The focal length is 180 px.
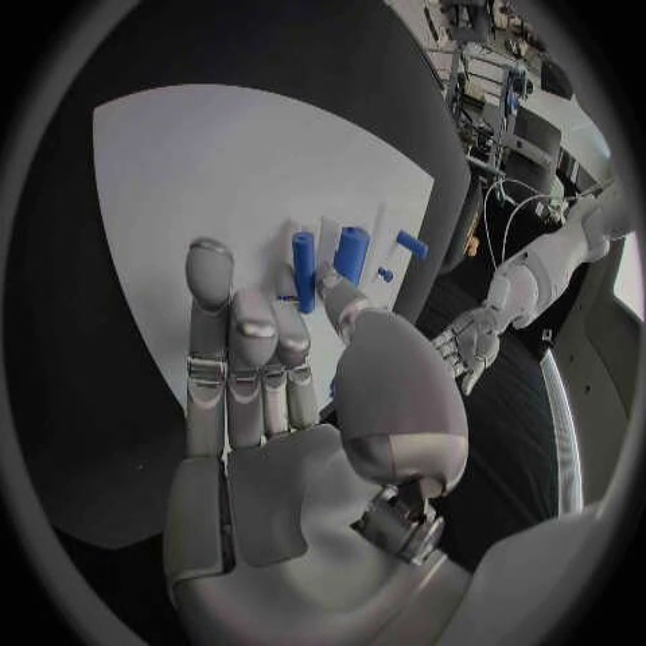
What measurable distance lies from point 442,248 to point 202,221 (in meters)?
0.616

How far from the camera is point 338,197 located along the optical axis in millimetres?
136

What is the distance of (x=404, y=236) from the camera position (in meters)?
0.211

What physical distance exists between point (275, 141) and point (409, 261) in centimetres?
31.4

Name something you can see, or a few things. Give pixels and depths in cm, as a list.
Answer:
- cylinder (350, 252): 13.8 cm

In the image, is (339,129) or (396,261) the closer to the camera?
(339,129)

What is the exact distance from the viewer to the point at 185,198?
7.0cm

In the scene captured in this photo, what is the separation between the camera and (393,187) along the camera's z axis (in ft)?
0.568

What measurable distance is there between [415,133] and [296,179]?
0.178 metres

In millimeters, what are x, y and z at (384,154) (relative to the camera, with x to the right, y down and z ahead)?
(64, -131, 139)

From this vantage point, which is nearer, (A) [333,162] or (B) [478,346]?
(A) [333,162]

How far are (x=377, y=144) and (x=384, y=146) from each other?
11 millimetres

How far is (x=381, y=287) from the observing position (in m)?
0.278

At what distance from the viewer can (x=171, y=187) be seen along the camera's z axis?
0.063 m

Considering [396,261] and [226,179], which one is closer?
[226,179]

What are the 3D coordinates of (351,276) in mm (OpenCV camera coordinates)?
(29, -32, 151)

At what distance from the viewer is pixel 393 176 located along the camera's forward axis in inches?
6.46

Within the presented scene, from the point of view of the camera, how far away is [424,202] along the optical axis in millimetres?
245
